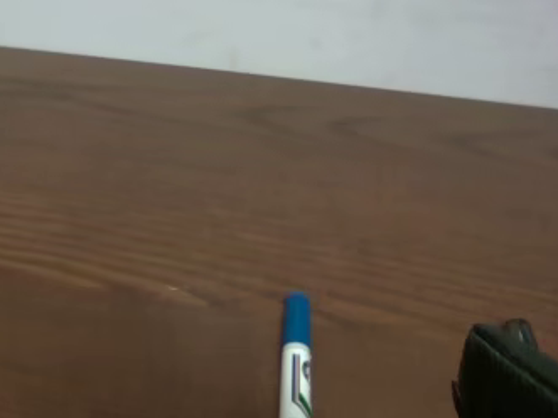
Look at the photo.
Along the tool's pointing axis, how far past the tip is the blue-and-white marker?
0.105 m along the approach axis.
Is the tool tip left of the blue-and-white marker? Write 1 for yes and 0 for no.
1
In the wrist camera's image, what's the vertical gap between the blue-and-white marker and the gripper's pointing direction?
Nudge it 0.142 m down.
